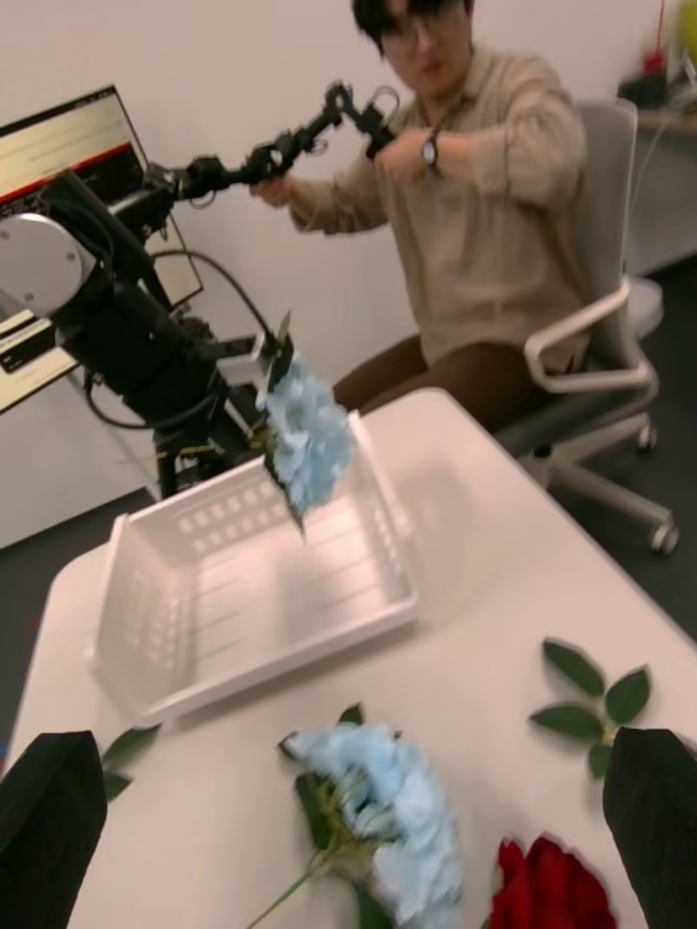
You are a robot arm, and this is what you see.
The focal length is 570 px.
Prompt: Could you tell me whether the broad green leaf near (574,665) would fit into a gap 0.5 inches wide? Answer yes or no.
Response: no

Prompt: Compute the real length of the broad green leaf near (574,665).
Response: 2.7 inches end to end.

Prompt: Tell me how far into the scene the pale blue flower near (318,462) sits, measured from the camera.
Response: The pale blue flower near (318,462) sits about 20.9 inches away.

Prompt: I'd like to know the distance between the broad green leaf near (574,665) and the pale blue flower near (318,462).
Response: My estimate is 11.6 inches.

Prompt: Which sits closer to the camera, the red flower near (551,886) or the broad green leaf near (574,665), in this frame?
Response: The red flower, by the look of it.

